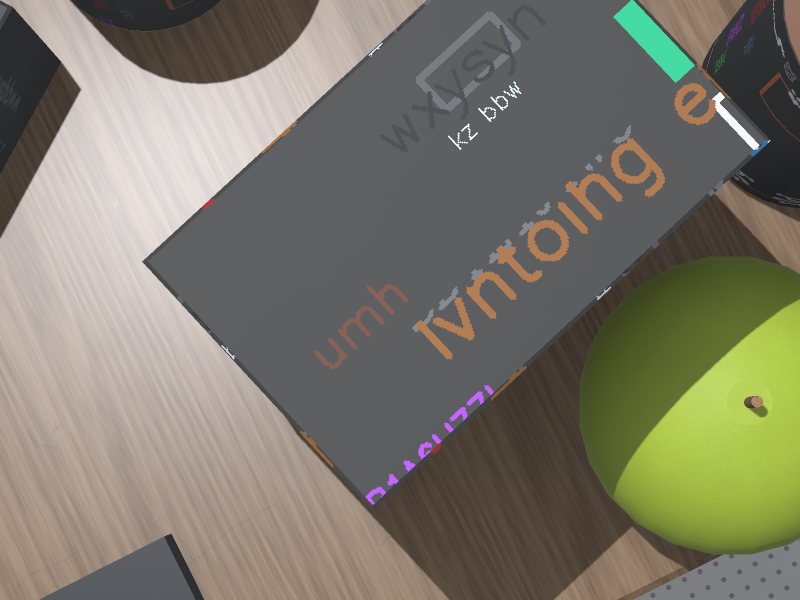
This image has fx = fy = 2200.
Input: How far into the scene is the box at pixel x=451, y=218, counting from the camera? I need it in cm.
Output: 39.2 cm
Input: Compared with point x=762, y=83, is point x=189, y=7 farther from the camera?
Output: yes
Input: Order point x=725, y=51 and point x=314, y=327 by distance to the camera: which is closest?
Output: point x=314, y=327
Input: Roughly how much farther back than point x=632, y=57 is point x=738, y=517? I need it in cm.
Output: 9.6 cm
